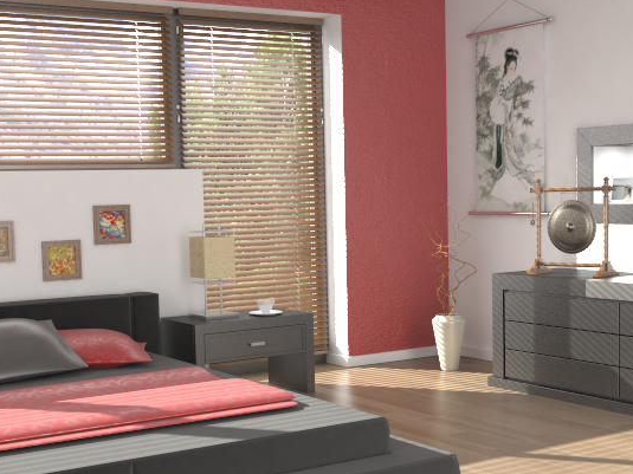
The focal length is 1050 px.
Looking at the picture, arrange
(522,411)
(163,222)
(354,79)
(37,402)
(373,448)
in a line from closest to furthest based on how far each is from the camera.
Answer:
(373,448), (37,402), (522,411), (163,222), (354,79)

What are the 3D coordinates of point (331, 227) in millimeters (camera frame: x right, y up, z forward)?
(93, 56, 6421)

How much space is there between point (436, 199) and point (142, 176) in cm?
206

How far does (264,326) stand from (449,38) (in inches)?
94.8

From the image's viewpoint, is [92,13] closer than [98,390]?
No

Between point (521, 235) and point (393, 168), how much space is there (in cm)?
89

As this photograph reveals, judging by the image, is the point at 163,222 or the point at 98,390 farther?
the point at 163,222

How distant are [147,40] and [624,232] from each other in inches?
109

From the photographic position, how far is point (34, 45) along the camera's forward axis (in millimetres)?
5407

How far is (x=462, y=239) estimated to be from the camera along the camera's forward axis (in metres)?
6.64

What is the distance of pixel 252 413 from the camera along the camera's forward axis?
359 cm

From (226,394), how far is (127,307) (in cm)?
169

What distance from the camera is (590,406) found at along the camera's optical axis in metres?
5.04

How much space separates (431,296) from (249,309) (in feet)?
4.09

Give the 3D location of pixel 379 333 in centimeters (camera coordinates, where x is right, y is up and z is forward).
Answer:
(39, -60, 646)

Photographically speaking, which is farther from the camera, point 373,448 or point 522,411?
point 522,411

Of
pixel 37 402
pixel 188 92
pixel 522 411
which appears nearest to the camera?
pixel 37 402

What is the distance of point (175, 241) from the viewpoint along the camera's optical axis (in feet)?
18.3

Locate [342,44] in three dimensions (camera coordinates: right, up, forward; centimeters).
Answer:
(15, 114, 626)

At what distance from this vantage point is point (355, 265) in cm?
635

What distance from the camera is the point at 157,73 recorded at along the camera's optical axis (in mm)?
5865

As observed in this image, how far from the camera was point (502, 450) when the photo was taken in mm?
4231

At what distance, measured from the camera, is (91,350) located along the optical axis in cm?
456
